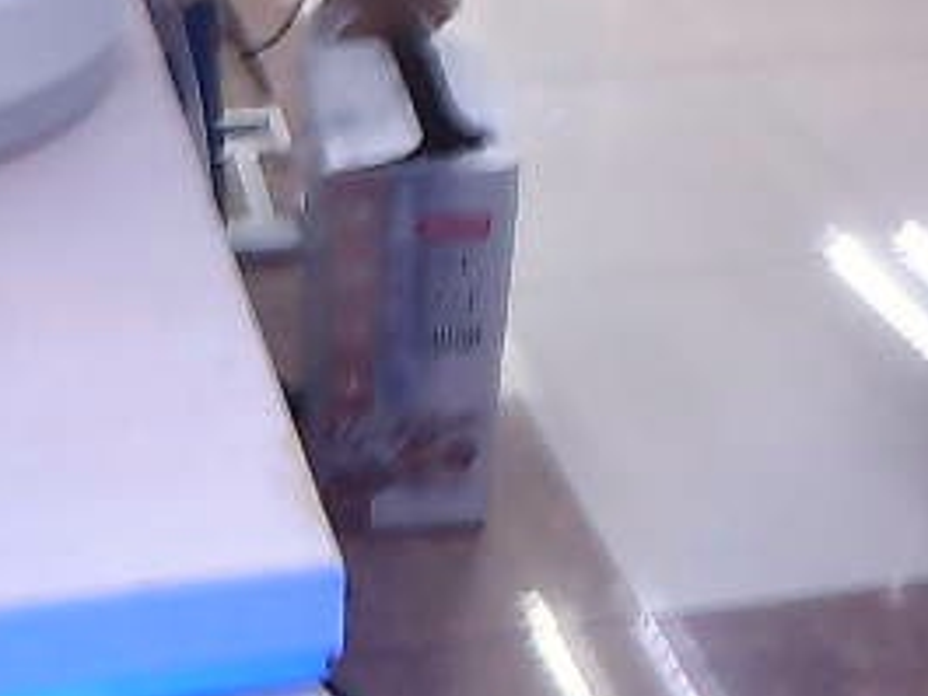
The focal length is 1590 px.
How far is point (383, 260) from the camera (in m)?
1.392
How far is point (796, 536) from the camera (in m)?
1.569
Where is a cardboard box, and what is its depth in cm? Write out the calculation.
Location: (407, 162)
Edge pixels: (309, 244), (513, 244)
Size in pixels = 513 − 309 = 204 px
True size ≈ 17.8 cm
Depth = focal length × true size ÷ size in pixels = 1590 × 17.8 ÷ 204 = 138.7 cm
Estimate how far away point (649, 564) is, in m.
1.531
